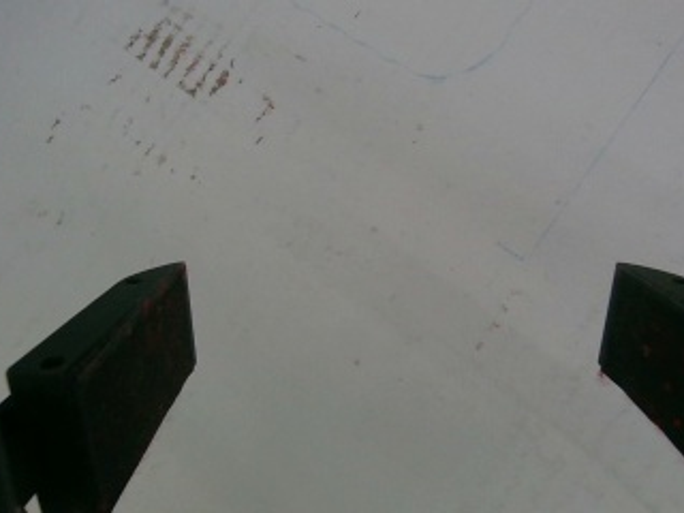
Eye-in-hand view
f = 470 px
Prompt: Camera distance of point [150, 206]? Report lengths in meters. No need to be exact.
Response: 0.28 m

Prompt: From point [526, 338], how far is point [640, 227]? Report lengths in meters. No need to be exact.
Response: 0.08 m

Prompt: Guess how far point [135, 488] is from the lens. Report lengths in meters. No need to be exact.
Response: 0.25 m

